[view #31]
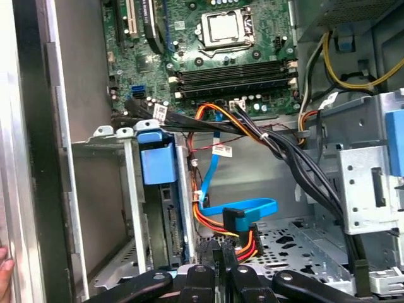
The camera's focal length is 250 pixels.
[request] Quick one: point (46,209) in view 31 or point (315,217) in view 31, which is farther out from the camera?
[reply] Of point (315,217) in view 31 and point (46,209) in view 31, the one farther from the camera is point (315,217) in view 31.
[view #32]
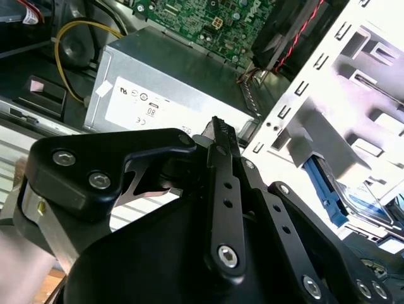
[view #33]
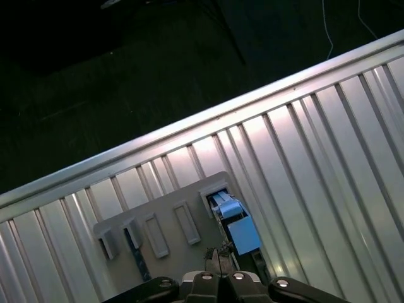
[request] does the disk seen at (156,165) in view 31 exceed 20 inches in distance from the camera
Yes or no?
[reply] No.
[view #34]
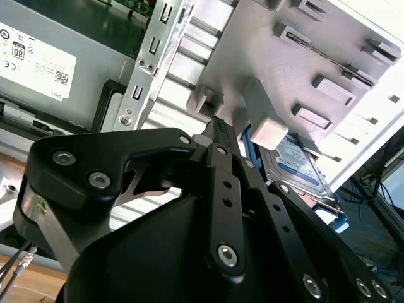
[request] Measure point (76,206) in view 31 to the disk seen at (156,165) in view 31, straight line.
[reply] The disk seen at (156,165) in view 31 lies at a distance from point (76,206) in view 31 of about 2.5 inches.
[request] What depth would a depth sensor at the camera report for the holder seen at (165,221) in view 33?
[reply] The distance between the lens and the holder seen at (165,221) in view 33 is 13.7 inches.
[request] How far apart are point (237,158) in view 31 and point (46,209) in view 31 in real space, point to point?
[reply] The straight-line distance between point (237,158) in view 31 and point (46,209) in view 31 is 9.2 inches.
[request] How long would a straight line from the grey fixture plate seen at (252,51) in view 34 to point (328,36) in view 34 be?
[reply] distance from the grey fixture plate seen at (252,51) in view 34 to point (328,36) in view 34 is roughly 3.7 inches
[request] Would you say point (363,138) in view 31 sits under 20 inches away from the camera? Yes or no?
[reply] Yes.
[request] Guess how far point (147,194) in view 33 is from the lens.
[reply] Looking through the camera, point (147,194) in view 33 is about 14.1 inches away.
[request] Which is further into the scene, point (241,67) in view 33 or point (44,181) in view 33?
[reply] Between point (44,181) in view 33 and point (241,67) in view 33, the one that lies farther from the camera is point (241,67) in view 33.
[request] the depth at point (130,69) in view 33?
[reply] The distance between the lens and point (130,69) in view 33 is 46.6 inches.
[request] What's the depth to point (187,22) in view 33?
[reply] The distance from the camera to point (187,22) in view 33 comes out to 47.2 inches.
